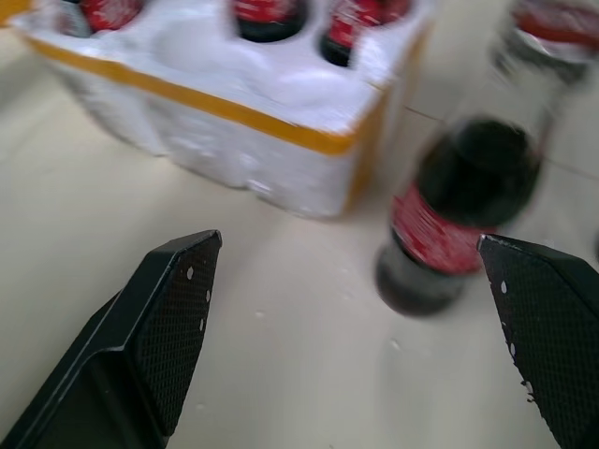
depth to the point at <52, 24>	0.254 metres
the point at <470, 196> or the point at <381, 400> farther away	the point at <381, 400>
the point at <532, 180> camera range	0.144 metres
